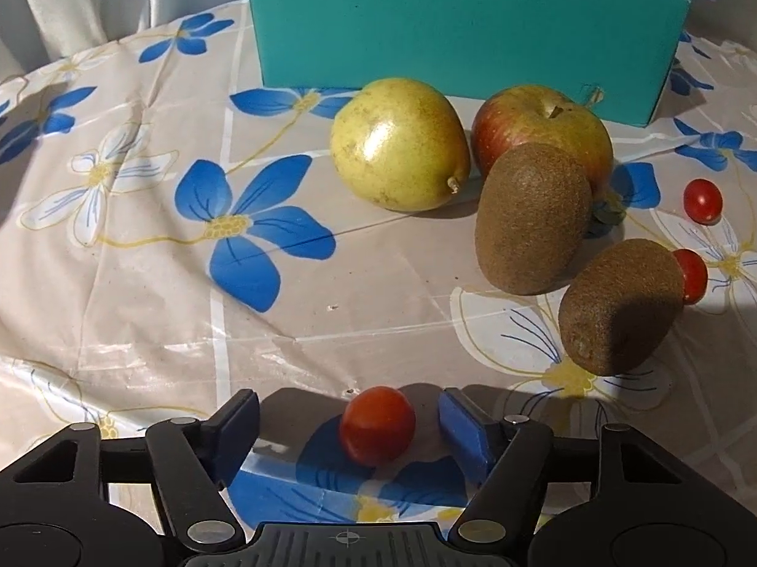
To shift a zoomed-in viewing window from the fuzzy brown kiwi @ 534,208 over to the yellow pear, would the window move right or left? Left
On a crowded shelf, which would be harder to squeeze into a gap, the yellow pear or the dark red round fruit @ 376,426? The yellow pear
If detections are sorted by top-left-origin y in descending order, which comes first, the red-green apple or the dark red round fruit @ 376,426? The dark red round fruit
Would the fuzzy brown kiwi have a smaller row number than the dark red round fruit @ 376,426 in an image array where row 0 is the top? Yes
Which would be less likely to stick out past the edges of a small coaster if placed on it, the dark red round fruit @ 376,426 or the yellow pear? The dark red round fruit
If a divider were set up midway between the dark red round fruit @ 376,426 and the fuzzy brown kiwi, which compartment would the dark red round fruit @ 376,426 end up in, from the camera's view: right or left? Left
